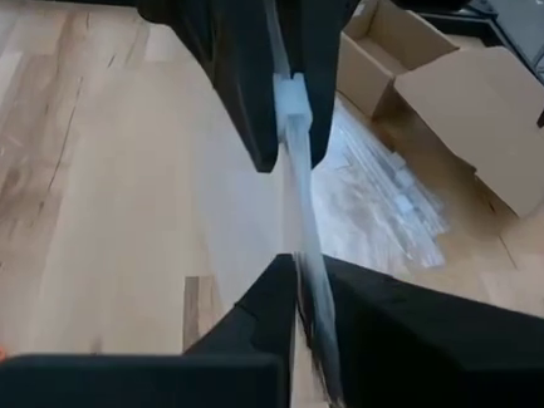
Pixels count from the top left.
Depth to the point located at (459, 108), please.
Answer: 34.7 cm.
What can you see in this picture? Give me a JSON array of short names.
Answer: ["black gripper fingers", "clear plastic bag with a slider", "pile of clear plastic bags", "open cardboard box", "wooden surface"]
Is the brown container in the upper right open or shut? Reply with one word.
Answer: Open
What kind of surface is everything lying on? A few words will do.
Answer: A light wooden surface
